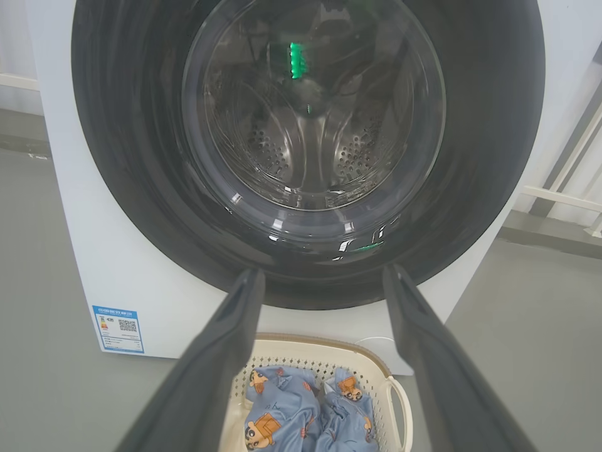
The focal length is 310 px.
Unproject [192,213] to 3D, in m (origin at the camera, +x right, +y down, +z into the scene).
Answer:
(-0.131, -0.014, 0.397)

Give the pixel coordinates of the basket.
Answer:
[398,402]

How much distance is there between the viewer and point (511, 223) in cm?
134.1

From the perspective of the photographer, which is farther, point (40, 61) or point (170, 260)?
point (170, 260)

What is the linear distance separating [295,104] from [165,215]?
0.677ft

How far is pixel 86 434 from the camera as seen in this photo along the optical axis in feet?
1.52

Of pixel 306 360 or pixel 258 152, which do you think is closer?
pixel 258 152

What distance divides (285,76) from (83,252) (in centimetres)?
36.0

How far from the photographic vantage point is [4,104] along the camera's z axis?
4.320 ft

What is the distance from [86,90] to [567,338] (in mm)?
1213

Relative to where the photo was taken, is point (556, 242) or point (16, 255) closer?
point (16, 255)

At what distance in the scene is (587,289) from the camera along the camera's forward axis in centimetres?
107.7

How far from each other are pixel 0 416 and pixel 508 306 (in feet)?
3.94

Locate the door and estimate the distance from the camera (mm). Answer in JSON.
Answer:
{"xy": [307, 126], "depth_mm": 404}

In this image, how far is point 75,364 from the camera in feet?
1.82

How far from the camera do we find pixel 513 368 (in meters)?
0.69

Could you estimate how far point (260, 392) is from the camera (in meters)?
0.49

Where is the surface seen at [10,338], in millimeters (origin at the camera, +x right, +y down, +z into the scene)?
(-521, 203, 577)

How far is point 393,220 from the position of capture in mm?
403
